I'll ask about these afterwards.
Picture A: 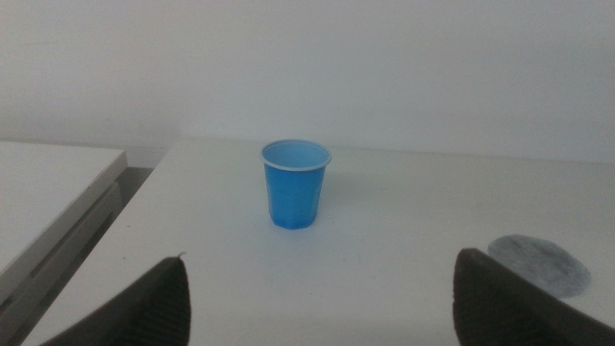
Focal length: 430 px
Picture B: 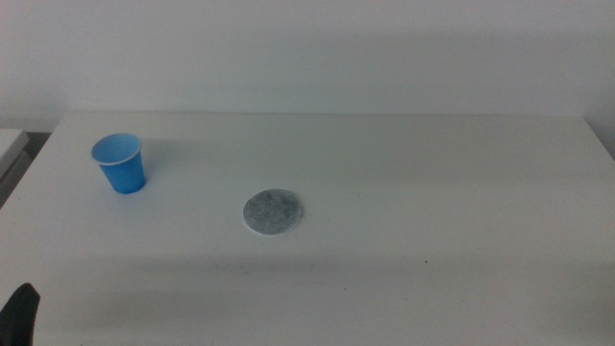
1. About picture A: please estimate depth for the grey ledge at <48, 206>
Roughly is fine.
Approximately 48 cm.
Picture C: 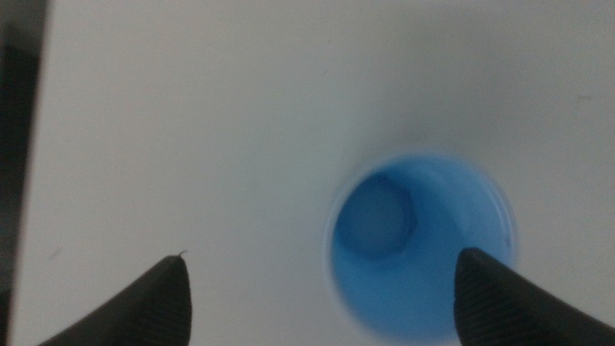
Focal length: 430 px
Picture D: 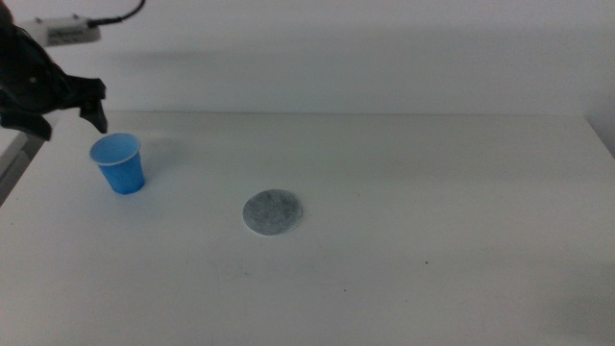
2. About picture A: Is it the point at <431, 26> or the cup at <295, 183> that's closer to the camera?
Going with the cup at <295, 183>.
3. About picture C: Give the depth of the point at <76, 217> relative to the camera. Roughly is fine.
Roughly 23 cm.
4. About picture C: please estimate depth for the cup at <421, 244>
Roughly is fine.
The cup at <421, 244> sits about 24 cm away.
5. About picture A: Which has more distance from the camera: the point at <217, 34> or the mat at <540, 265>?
The point at <217, 34>, by depth.
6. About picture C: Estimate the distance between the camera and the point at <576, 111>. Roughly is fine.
25 cm from the camera.
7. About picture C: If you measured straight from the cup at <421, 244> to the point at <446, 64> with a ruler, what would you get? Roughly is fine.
Best guess: 10 cm.
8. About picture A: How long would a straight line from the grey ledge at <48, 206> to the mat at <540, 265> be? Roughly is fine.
Around 51 cm, point to point.
